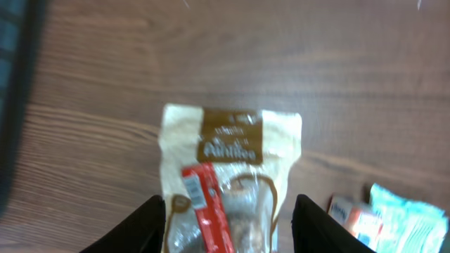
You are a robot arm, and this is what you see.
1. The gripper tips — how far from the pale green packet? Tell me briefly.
0.246 meters in a straight line.
